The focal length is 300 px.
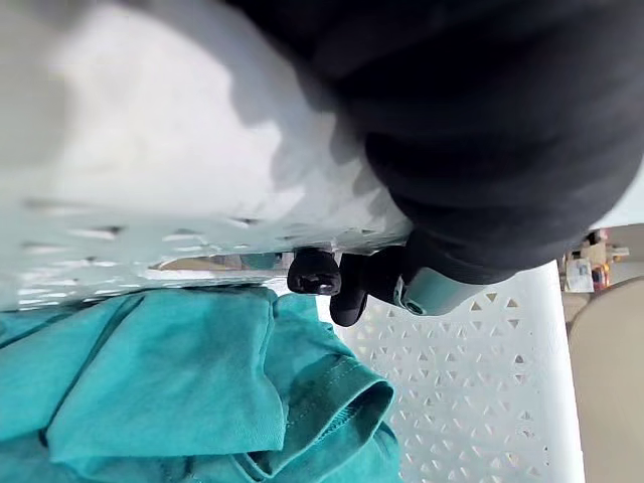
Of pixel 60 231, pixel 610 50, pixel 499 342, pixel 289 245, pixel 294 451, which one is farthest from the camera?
pixel 499 342

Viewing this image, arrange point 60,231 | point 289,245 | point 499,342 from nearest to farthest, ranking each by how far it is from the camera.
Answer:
point 60,231
point 289,245
point 499,342

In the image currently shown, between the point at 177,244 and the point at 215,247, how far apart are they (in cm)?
1.1

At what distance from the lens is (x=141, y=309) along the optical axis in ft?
0.42

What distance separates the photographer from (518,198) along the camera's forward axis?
53 millimetres

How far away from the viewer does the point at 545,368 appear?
15.4cm

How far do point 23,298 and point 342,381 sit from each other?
0.405 ft

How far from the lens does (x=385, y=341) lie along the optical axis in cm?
20.4

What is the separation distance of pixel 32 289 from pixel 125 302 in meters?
0.04

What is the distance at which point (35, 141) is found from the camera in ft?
0.13

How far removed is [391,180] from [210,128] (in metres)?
0.03

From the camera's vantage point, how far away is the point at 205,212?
0.06 metres

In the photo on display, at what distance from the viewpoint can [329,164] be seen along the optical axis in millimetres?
62

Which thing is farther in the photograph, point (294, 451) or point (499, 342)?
point (499, 342)

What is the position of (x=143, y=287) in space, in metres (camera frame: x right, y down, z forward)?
(-0.079, 0.015, 0.128)

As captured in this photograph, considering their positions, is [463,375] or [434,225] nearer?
[434,225]

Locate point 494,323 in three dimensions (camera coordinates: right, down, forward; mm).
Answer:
(90, 40, 168)

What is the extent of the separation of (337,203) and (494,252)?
0.04m

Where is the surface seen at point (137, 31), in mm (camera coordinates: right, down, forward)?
(-23, -26, 35)

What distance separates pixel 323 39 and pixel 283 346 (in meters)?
0.14

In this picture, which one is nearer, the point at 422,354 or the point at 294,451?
the point at 294,451

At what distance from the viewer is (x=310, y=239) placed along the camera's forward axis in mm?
94

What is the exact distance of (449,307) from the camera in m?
0.10
